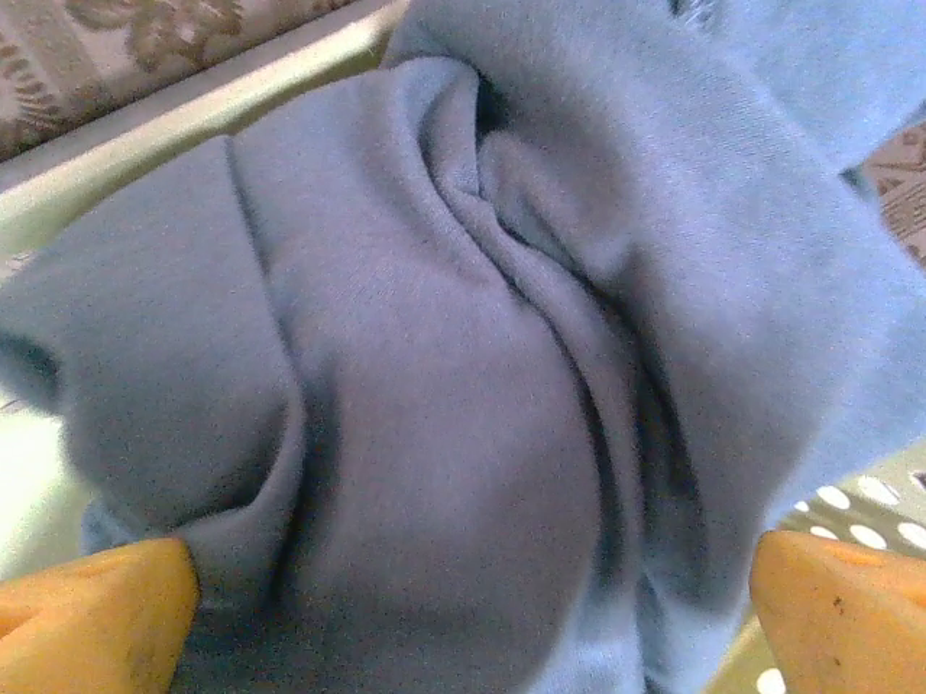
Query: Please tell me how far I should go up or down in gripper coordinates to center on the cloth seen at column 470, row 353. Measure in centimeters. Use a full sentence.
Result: The gripper's vertical error to the cloth seen at column 470, row 353, expressed in its own frame, is 3.2 cm up.
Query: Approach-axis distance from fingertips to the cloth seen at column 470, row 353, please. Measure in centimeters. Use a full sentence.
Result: Moving straight along its axis, the tool tip reaches the level of the cloth seen at column 470, row 353 after 1.3 cm.
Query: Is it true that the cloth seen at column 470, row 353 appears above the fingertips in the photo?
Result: Yes.
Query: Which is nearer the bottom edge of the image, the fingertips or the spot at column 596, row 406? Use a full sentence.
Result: The fingertips are closer to the bottom edge than the spot at column 596, row 406.
